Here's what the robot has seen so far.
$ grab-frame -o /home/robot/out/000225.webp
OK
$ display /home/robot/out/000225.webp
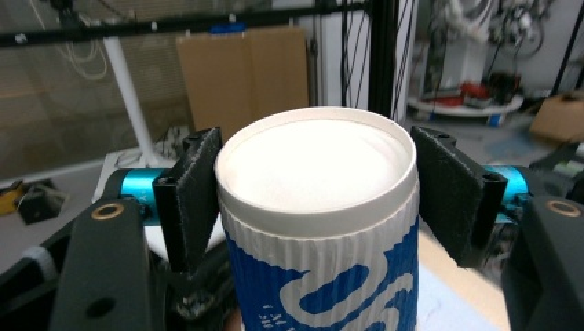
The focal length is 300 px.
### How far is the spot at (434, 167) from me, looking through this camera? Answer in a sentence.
The camera is separated from the spot at (434, 167) by 0.09 m.

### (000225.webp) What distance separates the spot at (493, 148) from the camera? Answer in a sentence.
The spot at (493, 148) is at a depth of 2.13 m.

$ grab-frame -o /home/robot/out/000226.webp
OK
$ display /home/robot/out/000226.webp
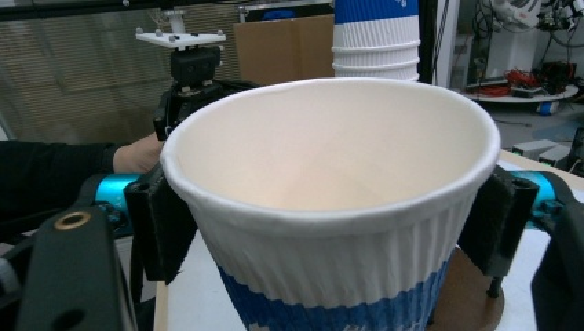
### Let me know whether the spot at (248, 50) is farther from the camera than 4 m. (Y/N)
N.

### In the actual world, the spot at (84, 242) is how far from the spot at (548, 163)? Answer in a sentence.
As the crow flies, the spot at (84, 242) to the spot at (548, 163) is 1.90 m.

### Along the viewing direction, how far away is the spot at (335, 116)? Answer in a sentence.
The depth of the spot at (335, 116) is 0.10 m.

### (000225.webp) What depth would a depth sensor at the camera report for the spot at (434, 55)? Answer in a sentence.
Looking through the camera, the spot at (434, 55) is about 2.81 m away.

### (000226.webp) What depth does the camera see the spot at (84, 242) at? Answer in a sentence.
The spot at (84, 242) has a depth from the camera of 0.06 m.

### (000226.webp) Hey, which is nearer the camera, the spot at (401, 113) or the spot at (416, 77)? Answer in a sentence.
For the spot at (401, 113) versus the spot at (416, 77), closer to the camera is the spot at (401, 113).

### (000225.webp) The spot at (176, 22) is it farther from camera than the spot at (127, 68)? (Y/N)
N.

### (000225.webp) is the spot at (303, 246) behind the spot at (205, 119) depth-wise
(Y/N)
N.

